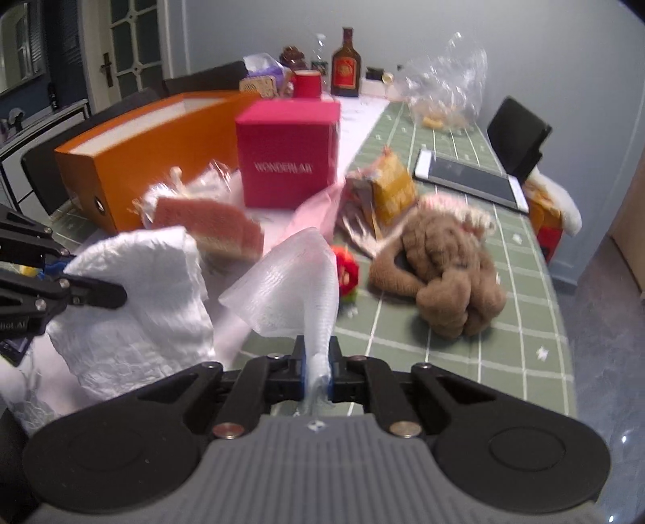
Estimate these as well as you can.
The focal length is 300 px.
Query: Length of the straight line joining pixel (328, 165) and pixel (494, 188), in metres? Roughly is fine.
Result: about 0.32 metres
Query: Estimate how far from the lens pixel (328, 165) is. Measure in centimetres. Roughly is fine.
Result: about 33 centimetres
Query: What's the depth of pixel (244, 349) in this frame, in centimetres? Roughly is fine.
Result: about 23 centimetres
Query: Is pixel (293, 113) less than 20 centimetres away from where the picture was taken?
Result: no
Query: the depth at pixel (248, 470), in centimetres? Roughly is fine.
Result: about 4 centimetres
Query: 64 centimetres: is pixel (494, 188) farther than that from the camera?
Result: no
